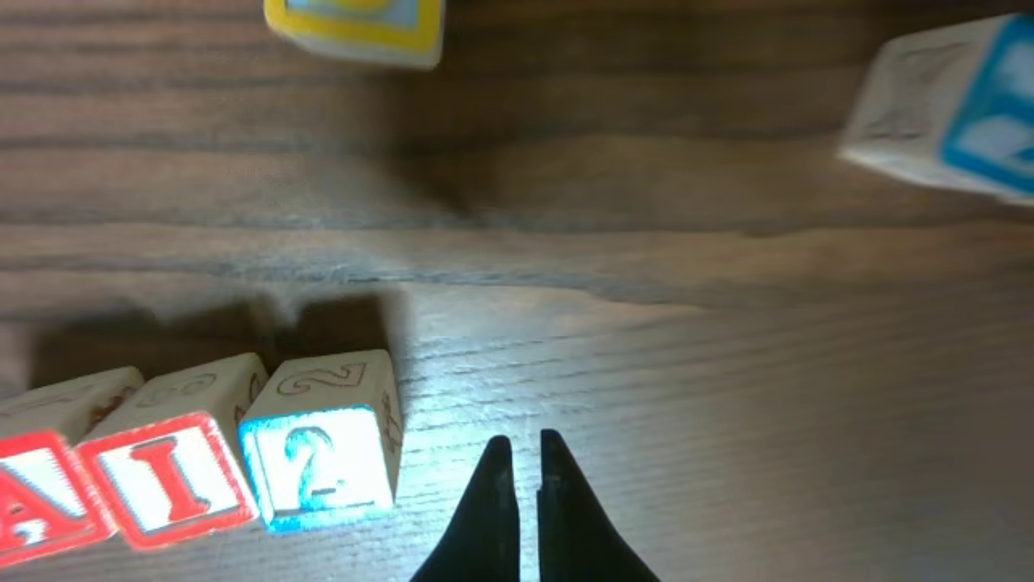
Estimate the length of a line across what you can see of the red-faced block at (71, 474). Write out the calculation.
True size: about 4.0 cm
Edge pixels: (71, 380), (71, 548)
Apparent size = 548 - 380 = 168 px
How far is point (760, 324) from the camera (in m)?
0.152
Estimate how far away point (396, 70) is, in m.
0.122
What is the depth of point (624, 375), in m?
0.152
